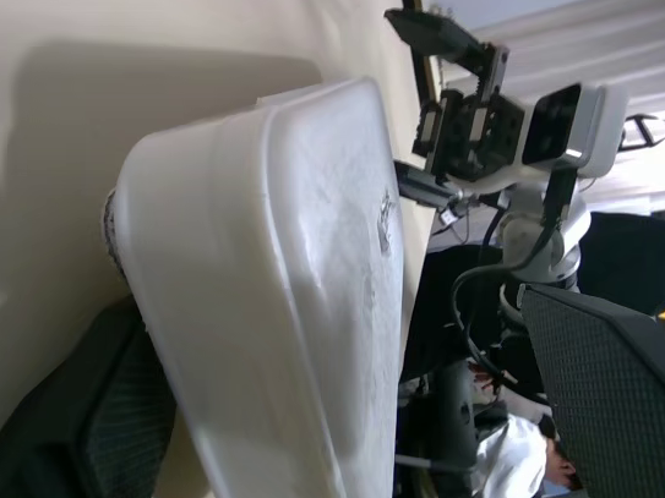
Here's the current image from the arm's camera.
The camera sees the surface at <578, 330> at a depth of 81 mm.
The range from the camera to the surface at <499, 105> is 279 mm.
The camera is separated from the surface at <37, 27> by 82 mm.
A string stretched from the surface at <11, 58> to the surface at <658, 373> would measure 106 mm.
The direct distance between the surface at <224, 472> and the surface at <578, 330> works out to 62 mm.
